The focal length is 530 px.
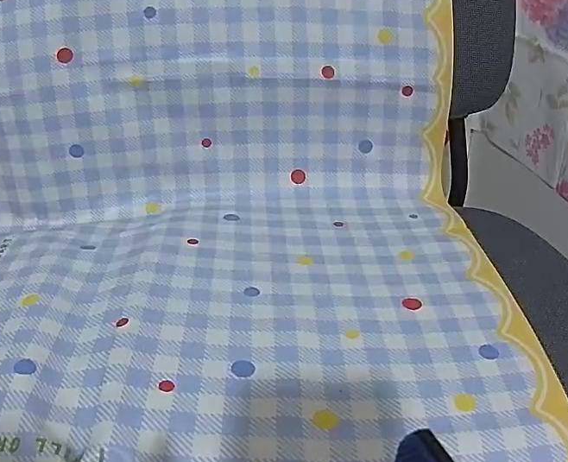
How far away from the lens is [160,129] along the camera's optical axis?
0.51 m

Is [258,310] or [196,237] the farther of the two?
[196,237]

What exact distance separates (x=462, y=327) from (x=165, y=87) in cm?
33.6

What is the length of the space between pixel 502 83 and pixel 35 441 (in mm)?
531

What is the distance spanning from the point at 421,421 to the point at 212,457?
0.12 m

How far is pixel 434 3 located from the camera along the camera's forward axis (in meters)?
0.48

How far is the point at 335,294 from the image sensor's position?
1.312ft

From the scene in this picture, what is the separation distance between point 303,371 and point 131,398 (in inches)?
4.24

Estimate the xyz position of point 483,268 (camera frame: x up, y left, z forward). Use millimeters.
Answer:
(-28, -171, 430)

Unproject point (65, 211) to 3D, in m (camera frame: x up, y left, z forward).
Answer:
(0.024, 0.225, 0.520)

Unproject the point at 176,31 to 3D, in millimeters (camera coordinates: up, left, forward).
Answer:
(188, 93, 468)

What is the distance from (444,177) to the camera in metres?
0.58

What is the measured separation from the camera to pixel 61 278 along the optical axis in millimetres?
396

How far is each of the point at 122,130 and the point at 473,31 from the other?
0.37 metres

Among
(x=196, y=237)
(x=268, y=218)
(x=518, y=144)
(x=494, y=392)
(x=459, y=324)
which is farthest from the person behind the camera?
(x=518, y=144)

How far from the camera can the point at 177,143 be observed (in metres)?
0.52

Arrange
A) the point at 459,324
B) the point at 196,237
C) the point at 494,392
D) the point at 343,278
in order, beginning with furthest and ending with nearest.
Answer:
the point at 196,237 → the point at 343,278 → the point at 459,324 → the point at 494,392

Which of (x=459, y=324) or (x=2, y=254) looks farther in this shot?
(x=2, y=254)

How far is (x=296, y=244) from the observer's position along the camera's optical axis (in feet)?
1.52

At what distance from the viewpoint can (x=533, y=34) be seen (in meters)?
0.67

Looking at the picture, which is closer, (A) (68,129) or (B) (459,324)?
(B) (459,324)

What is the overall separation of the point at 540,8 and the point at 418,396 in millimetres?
605

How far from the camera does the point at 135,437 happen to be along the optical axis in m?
0.27
